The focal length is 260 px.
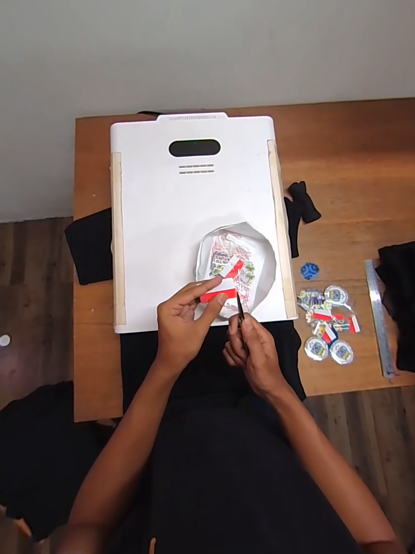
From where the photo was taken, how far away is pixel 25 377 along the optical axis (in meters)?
1.43

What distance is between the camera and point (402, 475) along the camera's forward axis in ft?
4.62

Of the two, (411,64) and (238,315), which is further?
(411,64)

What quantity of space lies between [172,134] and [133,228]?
0.25 metres

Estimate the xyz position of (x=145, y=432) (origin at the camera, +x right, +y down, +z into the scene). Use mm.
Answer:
(-87, 218, 369)

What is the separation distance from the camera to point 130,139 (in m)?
0.64

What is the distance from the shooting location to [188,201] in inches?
24.13

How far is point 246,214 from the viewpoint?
0.61 meters

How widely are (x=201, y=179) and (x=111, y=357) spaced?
51.8 cm

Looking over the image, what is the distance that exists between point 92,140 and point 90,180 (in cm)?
13.7

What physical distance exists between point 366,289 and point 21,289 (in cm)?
174.3

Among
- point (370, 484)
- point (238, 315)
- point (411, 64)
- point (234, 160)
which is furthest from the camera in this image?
point (370, 484)

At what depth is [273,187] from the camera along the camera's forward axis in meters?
0.62

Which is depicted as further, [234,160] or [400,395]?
[400,395]

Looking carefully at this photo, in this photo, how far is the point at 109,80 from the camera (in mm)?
866

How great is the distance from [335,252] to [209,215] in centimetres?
41.3

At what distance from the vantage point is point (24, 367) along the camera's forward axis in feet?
4.73

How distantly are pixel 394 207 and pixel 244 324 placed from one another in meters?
0.72

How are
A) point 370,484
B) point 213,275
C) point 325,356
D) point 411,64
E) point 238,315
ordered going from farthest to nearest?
point 370,484, point 411,64, point 325,356, point 213,275, point 238,315

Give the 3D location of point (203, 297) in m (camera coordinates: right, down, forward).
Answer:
(-0.007, 0.030, 0.394)

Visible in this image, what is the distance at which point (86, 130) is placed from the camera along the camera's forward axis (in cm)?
83.7

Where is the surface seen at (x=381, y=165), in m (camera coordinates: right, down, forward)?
(0.547, -0.350, 0.826)

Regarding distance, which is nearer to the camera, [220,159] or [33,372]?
[220,159]
